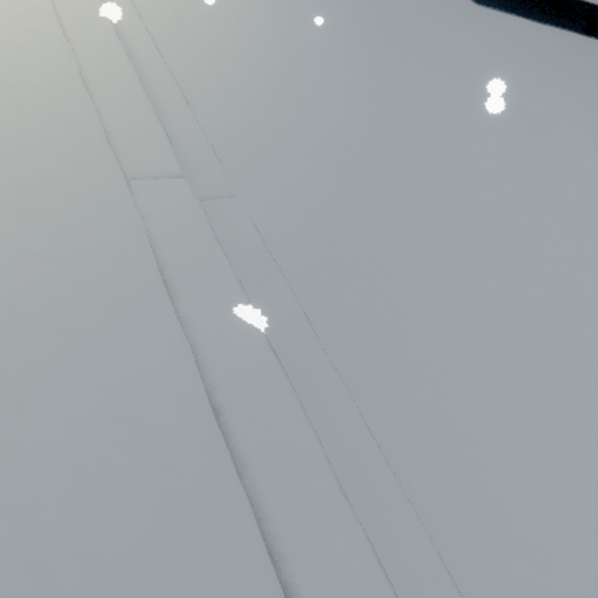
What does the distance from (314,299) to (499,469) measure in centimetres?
126

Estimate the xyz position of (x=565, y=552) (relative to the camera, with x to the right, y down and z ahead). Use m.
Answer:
(1.23, 1.14, 2.70)

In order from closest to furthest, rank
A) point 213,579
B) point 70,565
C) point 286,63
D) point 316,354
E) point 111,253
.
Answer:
point 70,565, point 213,579, point 111,253, point 316,354, point 286,63

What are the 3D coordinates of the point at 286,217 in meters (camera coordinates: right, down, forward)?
(-0.09, -0.54, 3.39)

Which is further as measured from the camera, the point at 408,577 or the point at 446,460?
the point at 446,460

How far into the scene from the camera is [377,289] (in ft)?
10.8

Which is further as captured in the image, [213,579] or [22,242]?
[22,242]

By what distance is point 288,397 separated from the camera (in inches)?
89.8

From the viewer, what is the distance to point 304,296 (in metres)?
3.04

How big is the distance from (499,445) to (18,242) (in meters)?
2.56

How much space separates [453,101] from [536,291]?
248cm

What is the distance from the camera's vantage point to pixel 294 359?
2.67 meters

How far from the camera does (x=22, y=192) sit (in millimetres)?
2417

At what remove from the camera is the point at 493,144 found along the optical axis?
503 cm

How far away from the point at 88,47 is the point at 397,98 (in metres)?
2.92

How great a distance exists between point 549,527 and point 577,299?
1.82 meters

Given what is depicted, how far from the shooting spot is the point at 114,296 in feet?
7.53

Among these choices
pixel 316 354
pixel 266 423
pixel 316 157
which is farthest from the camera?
pixel 316 157

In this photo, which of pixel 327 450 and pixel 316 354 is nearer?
pixel 327 450

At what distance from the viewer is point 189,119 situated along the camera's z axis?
11.5 ft

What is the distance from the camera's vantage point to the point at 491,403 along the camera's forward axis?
10.1 ft

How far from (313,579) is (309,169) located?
2.62 metres

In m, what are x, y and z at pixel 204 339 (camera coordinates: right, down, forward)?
(-0.41, 0.16, 2.29)
